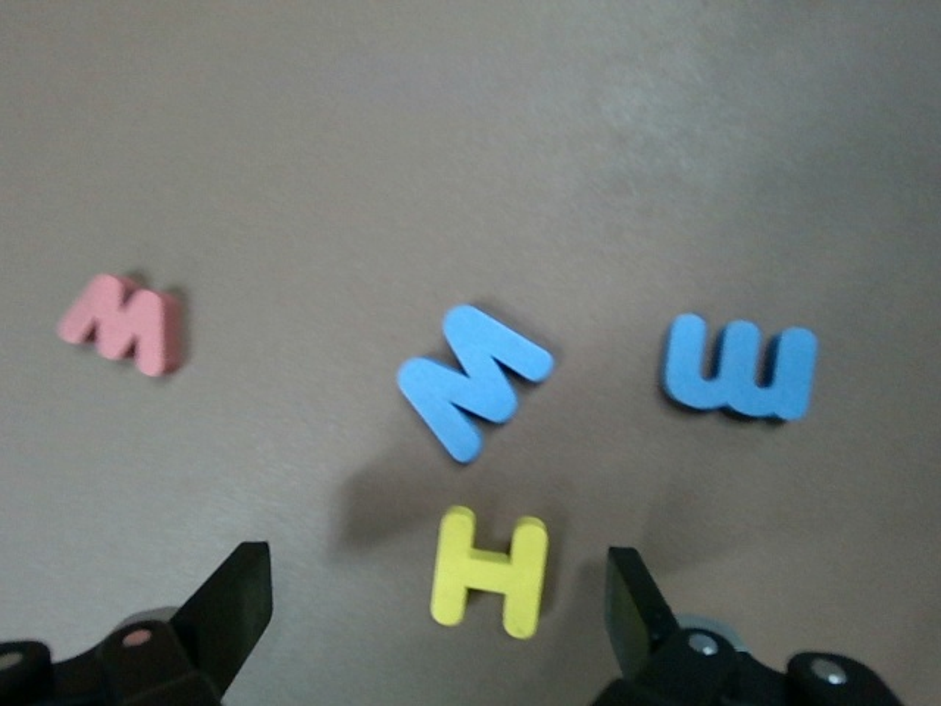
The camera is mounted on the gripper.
Not the length, the width: how wide is the pink letter at (124, 322)? Tell me briefly. Answer: Around 23 mm, I'd say.
how long is the pink letter at (124, 322)
Tell me briefly. Answer: close to 34 mm
